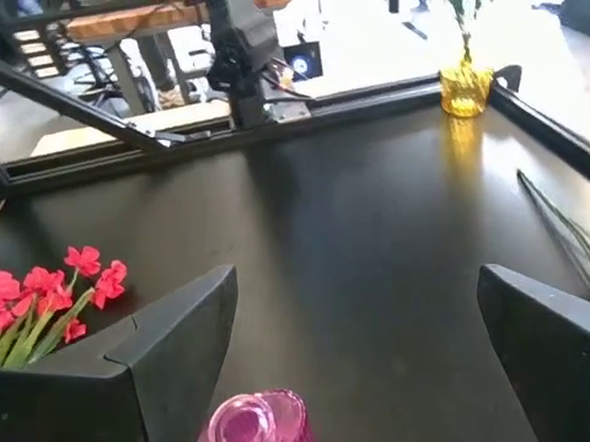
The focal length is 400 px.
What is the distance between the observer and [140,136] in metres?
0.567

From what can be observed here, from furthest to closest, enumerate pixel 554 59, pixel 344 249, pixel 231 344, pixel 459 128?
pixel 554 59 > pixel 459 128 > pixel 344 249 > pixel 231 344

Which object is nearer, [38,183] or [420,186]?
[420,186]

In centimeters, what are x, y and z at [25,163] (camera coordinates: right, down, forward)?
(-39.1, -8.3, 61.1)

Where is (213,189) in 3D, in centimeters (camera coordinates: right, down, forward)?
(-10.3, -4.0, 52.1)

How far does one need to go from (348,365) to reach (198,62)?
3.114 meters

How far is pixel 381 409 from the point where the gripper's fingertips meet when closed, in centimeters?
21.0

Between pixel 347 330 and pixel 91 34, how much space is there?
152.7cm

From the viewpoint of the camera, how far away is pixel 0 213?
0.559 m

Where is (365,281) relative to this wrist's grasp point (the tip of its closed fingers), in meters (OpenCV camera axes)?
(0.046, 0.038, 0.258)

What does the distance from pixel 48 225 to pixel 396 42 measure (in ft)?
10.627

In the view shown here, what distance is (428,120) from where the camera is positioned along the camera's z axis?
57.1 cm

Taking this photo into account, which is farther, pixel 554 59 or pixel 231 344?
pixel 554 59

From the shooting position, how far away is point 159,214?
0.500 meters

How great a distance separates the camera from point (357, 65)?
291.4 cm

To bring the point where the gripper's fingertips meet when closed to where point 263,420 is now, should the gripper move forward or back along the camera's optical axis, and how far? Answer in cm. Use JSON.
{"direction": "forward", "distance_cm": 10.4}

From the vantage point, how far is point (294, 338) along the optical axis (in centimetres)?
33.4

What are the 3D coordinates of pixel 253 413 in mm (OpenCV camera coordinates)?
(-21, 102, 214)

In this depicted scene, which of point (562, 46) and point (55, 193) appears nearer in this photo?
point (55, 193)

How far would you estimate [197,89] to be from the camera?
9.192 feet

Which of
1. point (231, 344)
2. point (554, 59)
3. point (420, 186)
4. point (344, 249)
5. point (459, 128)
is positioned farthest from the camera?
point (554, 59)

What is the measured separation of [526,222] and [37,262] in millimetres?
530

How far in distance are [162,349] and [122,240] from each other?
0.440m

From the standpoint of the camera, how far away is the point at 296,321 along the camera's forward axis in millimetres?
346

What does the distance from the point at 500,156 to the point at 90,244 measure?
502 millimetres

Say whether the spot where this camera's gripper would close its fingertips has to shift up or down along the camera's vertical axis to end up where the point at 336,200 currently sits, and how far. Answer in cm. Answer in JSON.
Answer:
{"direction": "up", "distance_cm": 4.2}

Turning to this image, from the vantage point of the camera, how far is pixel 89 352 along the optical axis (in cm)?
6.4
